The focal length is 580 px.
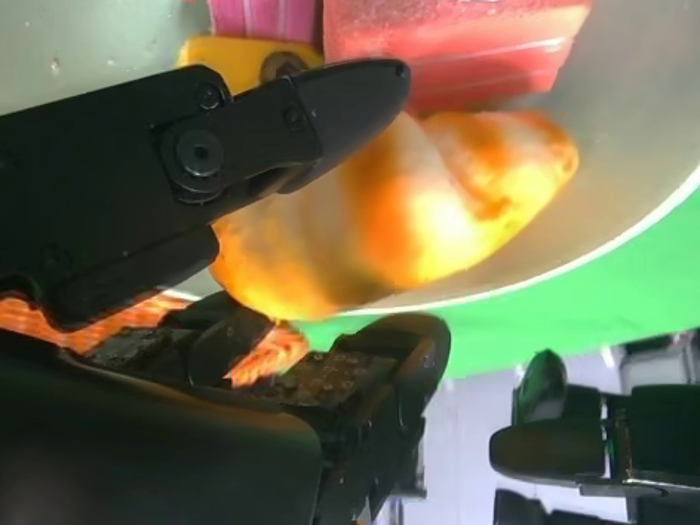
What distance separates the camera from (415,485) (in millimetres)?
1112

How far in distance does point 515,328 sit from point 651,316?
106 millimetres

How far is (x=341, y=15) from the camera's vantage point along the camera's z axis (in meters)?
0.127

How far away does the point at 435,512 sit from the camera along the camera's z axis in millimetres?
2381

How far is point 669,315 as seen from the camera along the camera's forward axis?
0.449 m

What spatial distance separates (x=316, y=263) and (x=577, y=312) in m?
0.389

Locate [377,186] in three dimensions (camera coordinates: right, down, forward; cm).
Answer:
(0.5, -1.5, 11.8)

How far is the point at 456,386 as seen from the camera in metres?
2.535

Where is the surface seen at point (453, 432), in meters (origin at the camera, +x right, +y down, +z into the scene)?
(0.442, 0.731, 2.460)

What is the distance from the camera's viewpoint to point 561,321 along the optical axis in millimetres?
478

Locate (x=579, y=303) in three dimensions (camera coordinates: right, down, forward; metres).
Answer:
(0.175, 0.031, 0.443)

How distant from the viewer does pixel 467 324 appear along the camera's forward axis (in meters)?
0.492

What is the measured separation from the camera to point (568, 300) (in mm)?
439

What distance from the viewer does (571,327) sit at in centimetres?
48.7
